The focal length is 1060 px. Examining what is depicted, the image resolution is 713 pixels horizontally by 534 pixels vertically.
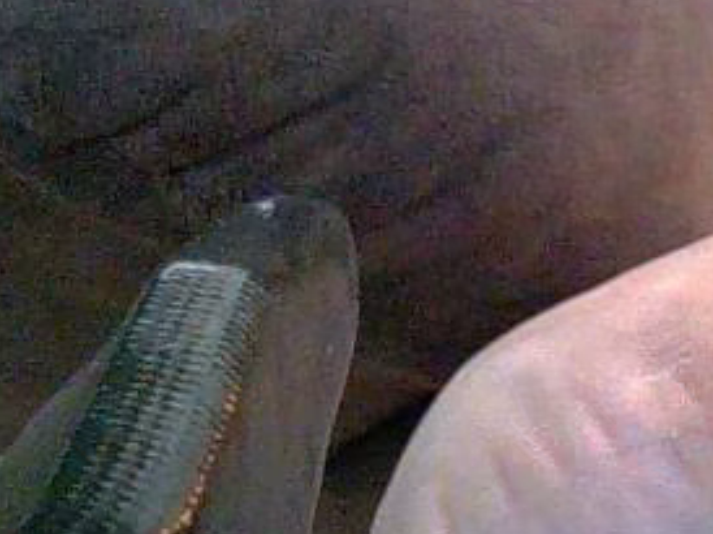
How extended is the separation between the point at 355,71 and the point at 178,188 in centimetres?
4.9

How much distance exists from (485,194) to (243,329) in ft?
0.638

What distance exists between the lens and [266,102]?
236 mm

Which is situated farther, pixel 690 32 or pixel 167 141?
pixel 690 32

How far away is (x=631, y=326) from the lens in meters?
0.180

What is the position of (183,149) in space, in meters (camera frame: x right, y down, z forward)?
(-0.038, -0.026, 0.242)

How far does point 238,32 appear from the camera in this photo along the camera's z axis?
22.8 cm

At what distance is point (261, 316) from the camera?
7.4cm

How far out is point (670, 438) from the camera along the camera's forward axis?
16.1 centimetres

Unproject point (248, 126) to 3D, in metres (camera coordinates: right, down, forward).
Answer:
(-0.023, -0.031, 0.239)

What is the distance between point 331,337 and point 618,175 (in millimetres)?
197

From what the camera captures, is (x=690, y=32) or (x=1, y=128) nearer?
(x=1, y=128)

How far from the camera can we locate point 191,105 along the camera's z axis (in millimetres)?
234

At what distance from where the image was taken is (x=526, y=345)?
7.62 inches

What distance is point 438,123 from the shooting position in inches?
9.75

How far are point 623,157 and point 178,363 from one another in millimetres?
229

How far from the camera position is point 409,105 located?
0.244 m

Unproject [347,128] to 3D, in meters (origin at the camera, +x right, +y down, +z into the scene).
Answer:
(-0.002, -0.031, 0.242)

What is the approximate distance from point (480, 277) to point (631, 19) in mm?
83
